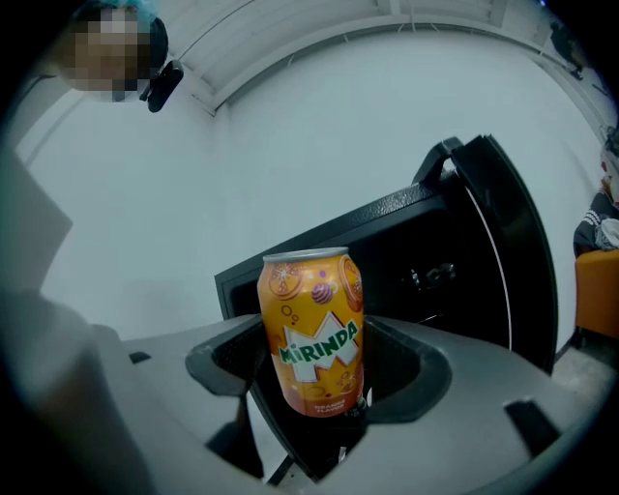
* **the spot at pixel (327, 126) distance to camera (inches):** 22
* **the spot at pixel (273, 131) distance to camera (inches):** 27
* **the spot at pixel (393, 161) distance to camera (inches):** 18
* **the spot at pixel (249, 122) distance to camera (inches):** 32
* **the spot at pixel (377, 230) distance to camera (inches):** 5
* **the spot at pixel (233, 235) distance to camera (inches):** 27
